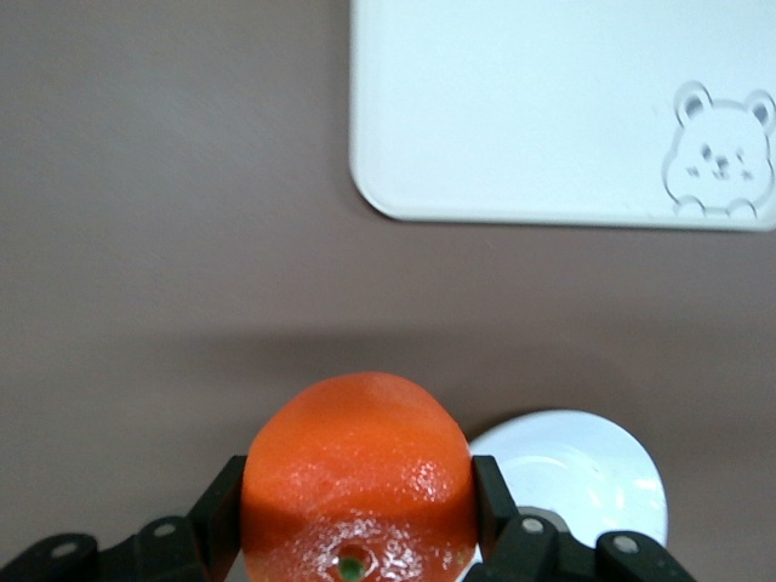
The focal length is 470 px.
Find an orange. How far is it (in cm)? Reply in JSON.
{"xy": [359, 485], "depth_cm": 11.7}
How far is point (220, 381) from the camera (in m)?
0.296
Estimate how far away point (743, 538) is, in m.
0.439
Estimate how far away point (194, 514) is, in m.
0.119
